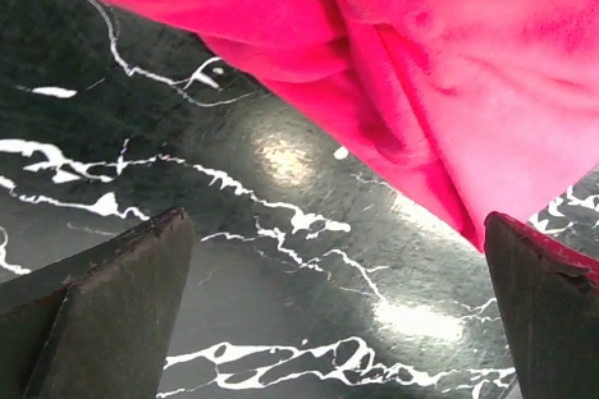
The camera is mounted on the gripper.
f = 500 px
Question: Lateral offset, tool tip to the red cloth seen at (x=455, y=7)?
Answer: 1.2 in right

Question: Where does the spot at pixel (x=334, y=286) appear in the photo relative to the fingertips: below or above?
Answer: Below

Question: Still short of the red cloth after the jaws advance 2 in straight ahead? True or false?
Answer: False

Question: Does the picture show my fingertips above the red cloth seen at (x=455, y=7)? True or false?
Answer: False

